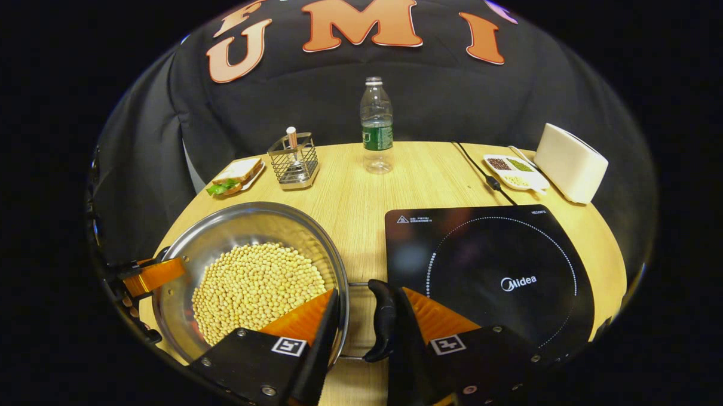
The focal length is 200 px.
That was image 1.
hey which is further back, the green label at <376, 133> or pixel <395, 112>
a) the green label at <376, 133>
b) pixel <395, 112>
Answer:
b
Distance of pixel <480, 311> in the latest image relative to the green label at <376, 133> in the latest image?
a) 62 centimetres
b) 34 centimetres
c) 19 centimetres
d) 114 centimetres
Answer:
b
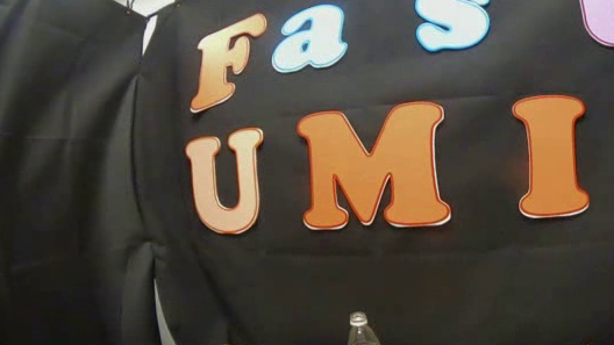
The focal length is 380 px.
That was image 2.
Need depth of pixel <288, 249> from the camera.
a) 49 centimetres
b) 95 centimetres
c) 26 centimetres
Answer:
b
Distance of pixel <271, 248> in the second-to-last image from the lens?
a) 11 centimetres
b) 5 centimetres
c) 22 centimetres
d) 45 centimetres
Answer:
c
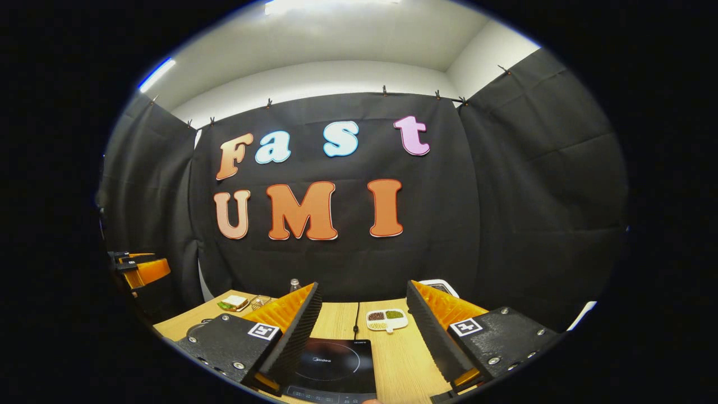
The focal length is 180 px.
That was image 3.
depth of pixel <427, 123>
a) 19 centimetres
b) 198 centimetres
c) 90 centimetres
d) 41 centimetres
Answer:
c
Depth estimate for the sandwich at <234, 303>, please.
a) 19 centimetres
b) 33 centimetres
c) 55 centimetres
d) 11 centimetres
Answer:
c
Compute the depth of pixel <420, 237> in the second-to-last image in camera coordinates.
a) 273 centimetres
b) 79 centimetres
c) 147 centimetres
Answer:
b
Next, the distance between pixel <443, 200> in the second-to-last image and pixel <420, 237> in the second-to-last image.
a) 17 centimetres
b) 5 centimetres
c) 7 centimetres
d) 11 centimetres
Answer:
d
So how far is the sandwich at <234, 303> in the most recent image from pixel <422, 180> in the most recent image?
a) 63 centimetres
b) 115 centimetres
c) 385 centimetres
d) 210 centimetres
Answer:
b
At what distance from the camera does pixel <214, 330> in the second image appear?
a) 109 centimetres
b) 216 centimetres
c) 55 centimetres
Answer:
a
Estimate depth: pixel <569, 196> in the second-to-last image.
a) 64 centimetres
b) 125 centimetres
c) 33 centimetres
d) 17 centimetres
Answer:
a
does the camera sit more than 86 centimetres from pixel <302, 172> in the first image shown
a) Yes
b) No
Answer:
b
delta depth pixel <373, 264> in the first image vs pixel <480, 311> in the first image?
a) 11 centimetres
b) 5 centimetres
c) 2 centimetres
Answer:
a
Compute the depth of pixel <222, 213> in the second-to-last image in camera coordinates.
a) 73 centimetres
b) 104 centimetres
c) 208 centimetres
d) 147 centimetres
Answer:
b
